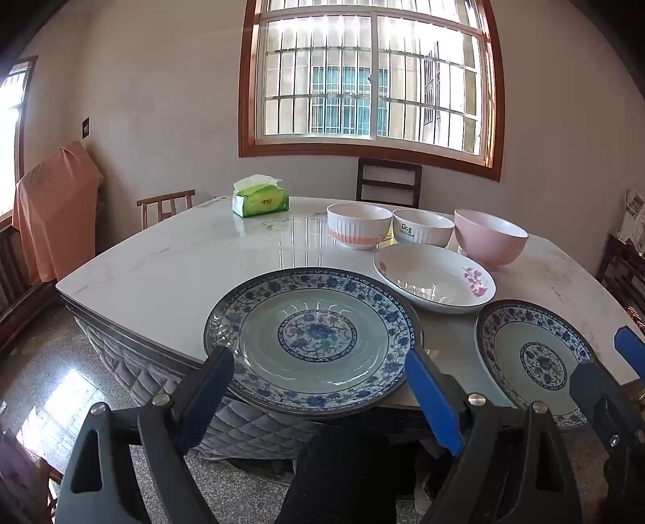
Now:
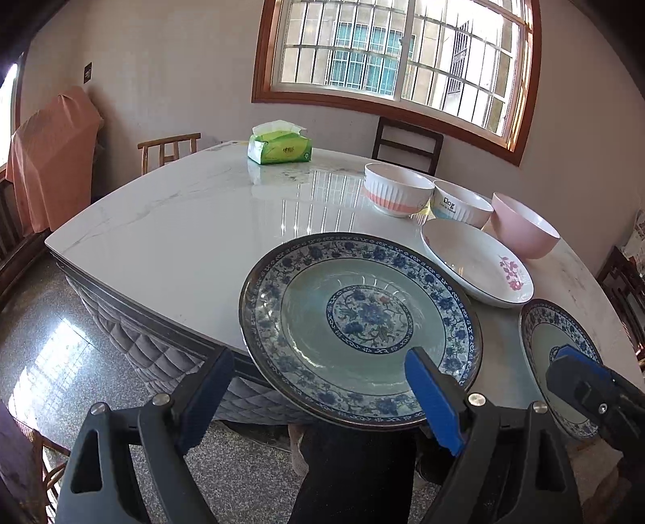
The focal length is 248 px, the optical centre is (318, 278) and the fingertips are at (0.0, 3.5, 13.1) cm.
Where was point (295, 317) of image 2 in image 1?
[251, 337]
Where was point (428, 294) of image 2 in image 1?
[376, 311]
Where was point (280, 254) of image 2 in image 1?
[243, 289]
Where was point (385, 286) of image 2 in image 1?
[334, 308]
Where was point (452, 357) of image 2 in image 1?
[392, 361]
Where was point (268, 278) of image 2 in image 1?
[232, 308]
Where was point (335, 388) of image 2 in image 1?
[274, 387]
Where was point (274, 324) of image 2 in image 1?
[233, 342]
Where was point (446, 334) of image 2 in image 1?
[390, 342]
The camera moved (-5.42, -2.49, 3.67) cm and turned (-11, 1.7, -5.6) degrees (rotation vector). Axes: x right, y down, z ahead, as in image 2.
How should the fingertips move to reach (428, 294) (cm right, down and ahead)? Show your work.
In image 1: (376, 311)
Lens distortion: too large to triangulate
Depth: about 21.7 cm
Right of the camera: about 10.4 cm
Down from the camera: about 1.5 cm
From the fingertips = (right, down, depth) - fingertips = (10.4, 1.5, 21.7) - (0.0, 3.5, 13.1) = (10.4, -2.0, 8.6) cm
Between the fingers? no
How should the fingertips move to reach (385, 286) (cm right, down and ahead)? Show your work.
In image 1: (334, 308)
Lens distortion: small
Without the rotation = (334, 308) rotated by (11, -1.7, 5.6) degrees = (326, 261)
Parallax in x = 326 - 385 = -59 px
Pixels from centre = 326 - 318 = 8 px
Depth = (focal length * move right - pixels from centre * move ahead) / parallax = (248 * (-5.42) - 8 * 3.67) / (-59) = (-1344.16 - 29.36) / (-59) = -1373.52 / (-59) = 23.3 cm
Right of the camera = (x - centre x) * depth / focal length = (385 - 318) * 23.3 / 248 = 6.3 cm
Down from the camera = (y - centre y) * depth / focal length = (286 - 278) * 23.3 / 248 = 0.8 cm
From the fingertips = (right, down, depth) - fingertips = (6.3, 0.8, 23.3) - (0.0, 3.5, 13.1) = (6.3, -2.7, 10.2) cm
Between the fingers? no
